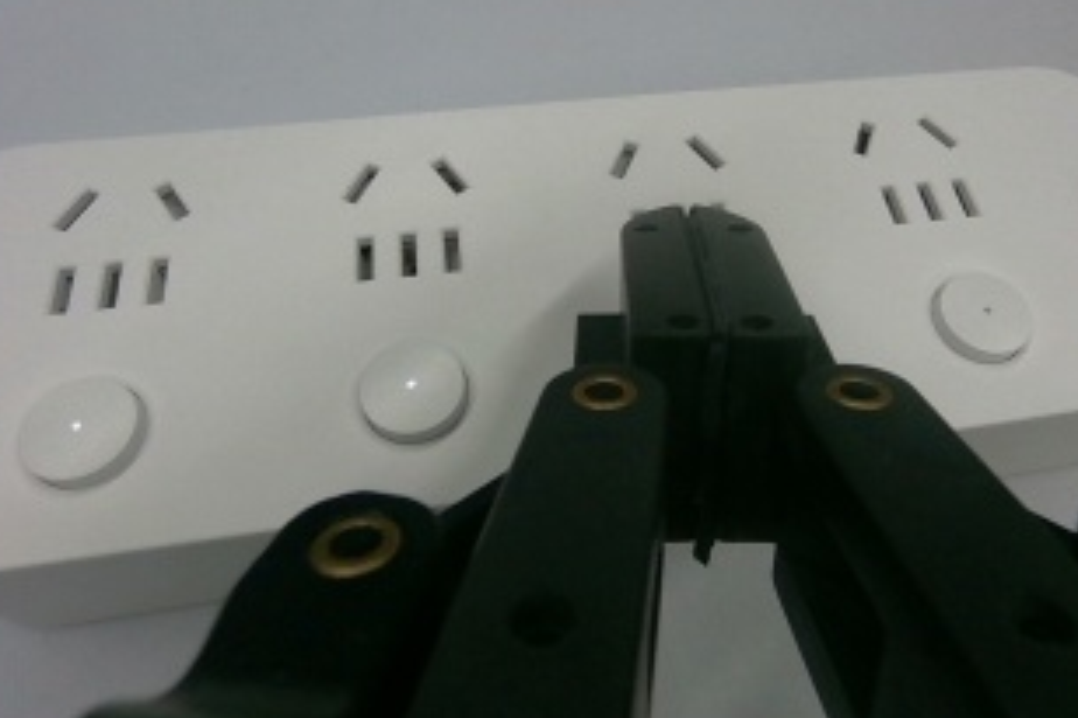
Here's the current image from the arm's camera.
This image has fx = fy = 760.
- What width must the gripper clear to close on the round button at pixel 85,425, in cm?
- Maybe 1.6 cm.
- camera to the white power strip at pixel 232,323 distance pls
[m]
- That's 0.108 m.
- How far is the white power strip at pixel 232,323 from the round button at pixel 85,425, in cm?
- About 2.2 cm apart.
